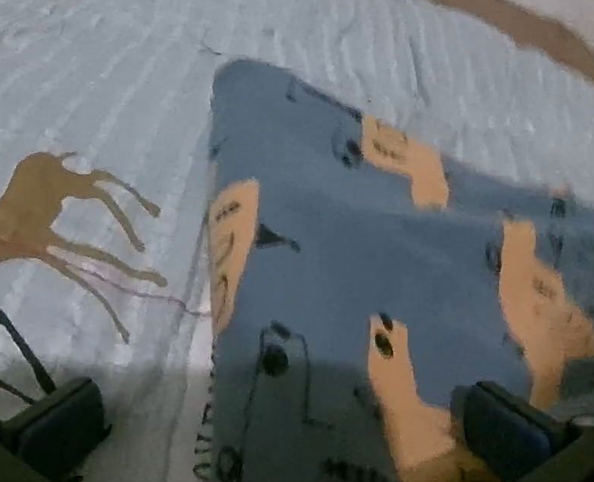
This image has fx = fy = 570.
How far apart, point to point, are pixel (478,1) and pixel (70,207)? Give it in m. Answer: 1.106 metres.
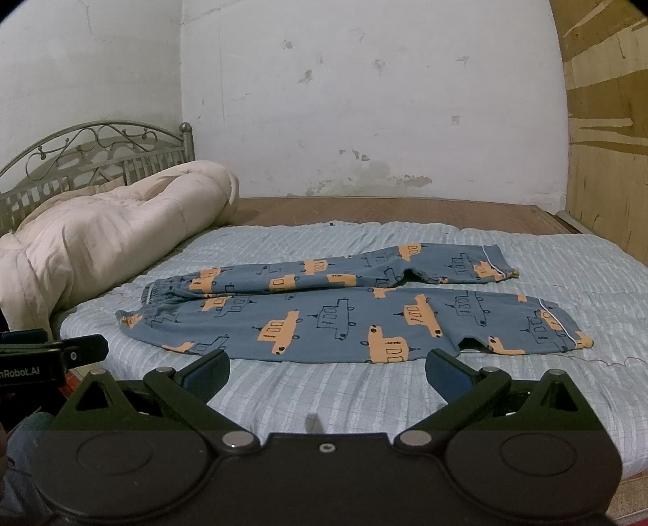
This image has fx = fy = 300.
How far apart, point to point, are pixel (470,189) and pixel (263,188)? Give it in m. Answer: 1.172 metres.
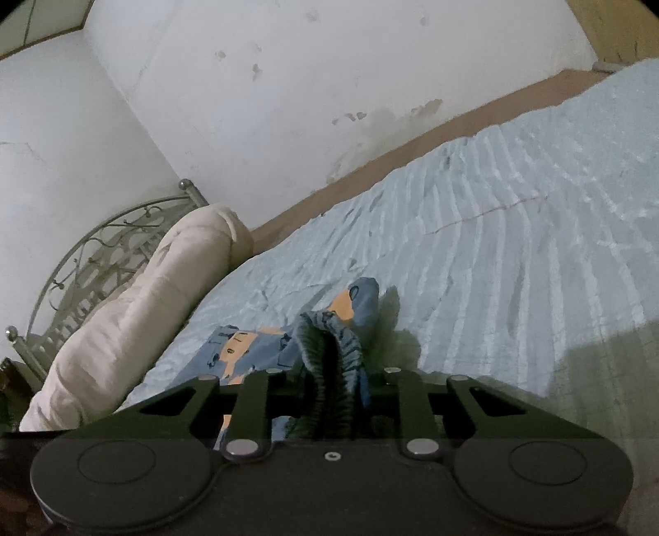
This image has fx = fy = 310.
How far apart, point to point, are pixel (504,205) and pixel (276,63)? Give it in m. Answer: 1.379 metres.
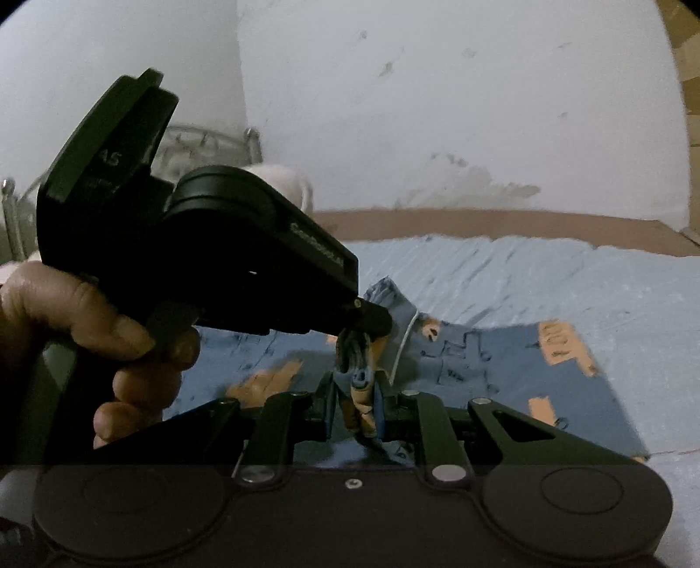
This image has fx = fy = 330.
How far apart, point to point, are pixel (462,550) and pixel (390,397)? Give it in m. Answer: 0.064 metres.
